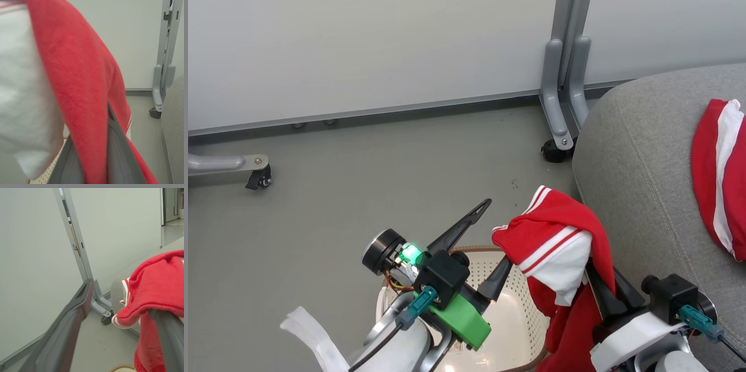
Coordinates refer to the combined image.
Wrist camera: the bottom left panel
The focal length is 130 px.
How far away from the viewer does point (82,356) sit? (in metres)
Roughly 0.661 metres from the viewpoint.
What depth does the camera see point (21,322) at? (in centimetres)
The camera is 70.8 centimetres from point (21,322).
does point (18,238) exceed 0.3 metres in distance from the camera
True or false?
true
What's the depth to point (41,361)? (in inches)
Point (41,361) sits about 2.2 inches away.
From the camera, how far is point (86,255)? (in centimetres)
82.0 centimetres from the camera.
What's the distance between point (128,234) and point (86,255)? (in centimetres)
About 41.2 centimetres.
